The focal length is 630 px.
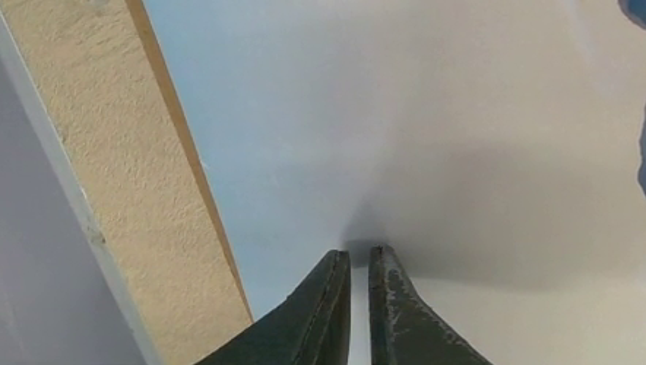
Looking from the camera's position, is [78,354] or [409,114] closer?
[409,114]

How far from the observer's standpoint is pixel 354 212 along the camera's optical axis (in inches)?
5.92

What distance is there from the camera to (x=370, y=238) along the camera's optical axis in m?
0.152

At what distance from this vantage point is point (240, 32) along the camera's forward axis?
0.137 metres

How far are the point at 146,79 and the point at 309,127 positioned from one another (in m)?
0.042

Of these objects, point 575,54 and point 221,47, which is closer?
point 575,54

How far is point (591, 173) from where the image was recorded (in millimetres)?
123

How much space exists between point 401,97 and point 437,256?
1.60 inches

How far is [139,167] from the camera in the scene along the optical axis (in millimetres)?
169

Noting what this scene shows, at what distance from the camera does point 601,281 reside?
13.4 centimetres

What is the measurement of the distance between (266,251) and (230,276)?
0.69 inches

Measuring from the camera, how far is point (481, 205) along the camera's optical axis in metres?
0.136

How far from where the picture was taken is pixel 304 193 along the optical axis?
15.3 cm

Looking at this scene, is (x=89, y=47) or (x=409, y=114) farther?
(x=89, y=47)

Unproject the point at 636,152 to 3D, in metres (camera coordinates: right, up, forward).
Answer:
(0.062, 0.006, 0.117)

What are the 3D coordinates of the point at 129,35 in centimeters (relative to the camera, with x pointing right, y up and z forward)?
(-4.4, 3.4, 14.9)

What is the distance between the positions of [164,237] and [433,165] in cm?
8.2

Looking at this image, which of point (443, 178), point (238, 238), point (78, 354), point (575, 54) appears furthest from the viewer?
point (78, 354)

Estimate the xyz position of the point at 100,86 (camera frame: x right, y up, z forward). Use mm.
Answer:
(-54, 24, 160)

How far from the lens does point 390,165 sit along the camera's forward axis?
14.0 cm

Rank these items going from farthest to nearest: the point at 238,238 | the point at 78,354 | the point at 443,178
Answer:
the point at 78,354 > the point at 238,238 > the point at 443,178

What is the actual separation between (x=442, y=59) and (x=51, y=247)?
6.61 inches
